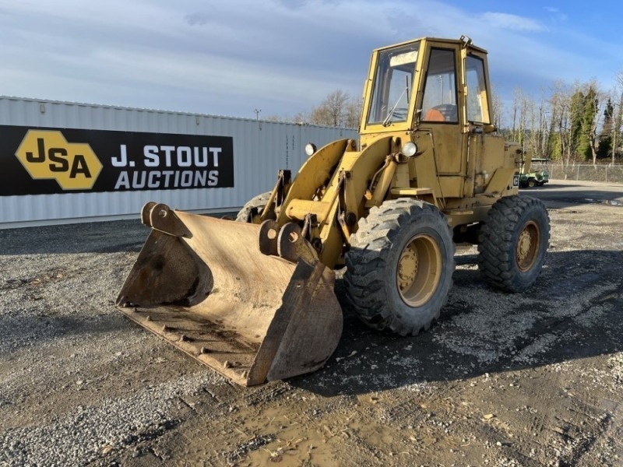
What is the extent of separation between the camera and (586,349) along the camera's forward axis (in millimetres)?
4562

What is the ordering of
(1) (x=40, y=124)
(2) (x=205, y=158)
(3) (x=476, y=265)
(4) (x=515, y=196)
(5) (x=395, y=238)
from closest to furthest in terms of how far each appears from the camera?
(5) (x=395, y=238)
(4) (x=515, y=196)
(3) (x=476, y=265)
(1) (x=40, y=124)
(2) (x=205, y=158)

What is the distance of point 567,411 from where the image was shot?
135 inches

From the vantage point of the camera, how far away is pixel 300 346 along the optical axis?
3535mm

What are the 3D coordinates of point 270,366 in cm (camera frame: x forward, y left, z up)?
(332, 29, -94)

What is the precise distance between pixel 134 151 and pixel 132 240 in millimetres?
3751

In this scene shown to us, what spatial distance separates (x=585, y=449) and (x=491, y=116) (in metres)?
4.41

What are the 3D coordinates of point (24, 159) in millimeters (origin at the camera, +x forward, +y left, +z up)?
(11297, 6853, 1758)

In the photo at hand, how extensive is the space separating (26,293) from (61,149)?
22.0ft

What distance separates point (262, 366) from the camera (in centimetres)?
327

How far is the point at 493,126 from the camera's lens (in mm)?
6215

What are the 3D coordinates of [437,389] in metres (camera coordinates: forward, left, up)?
(3.70, -0.98, -1.22)

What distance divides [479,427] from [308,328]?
1344 mm

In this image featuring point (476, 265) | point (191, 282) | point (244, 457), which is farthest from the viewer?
point (476, 265)

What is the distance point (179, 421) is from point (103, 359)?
4.44ft

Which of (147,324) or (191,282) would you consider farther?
(191,282)

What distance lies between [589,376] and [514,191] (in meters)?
3.74

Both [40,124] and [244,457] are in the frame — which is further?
[40,124]

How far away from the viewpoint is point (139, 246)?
9484 millimetres

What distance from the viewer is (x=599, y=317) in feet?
18.1

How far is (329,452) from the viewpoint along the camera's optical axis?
9.43 ft

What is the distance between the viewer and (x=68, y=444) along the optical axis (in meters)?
2.89

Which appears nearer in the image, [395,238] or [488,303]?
[395,238]
